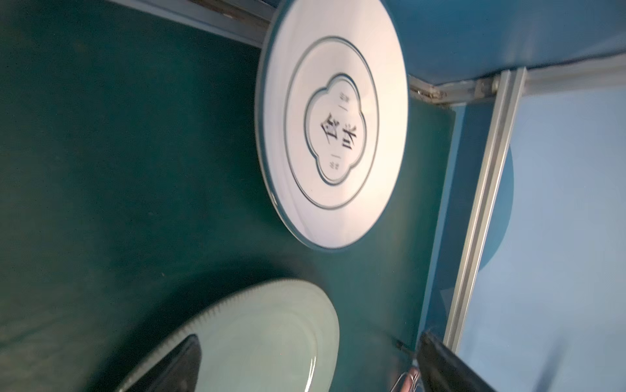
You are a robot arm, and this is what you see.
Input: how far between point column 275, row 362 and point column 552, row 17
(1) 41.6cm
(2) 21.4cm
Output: (1) 41.6cm
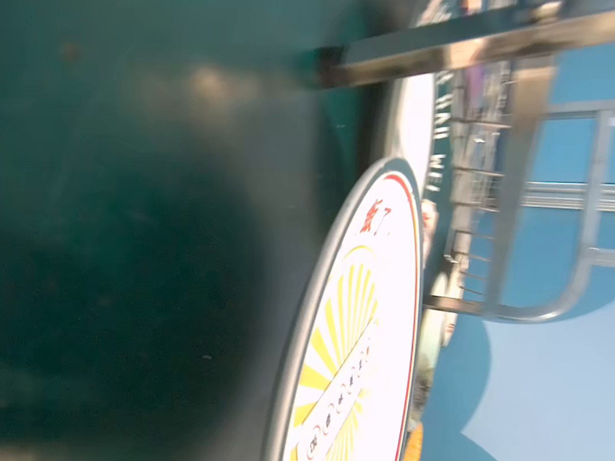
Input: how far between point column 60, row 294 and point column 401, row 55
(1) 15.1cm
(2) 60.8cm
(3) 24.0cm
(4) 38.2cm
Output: (1) 15.1cm
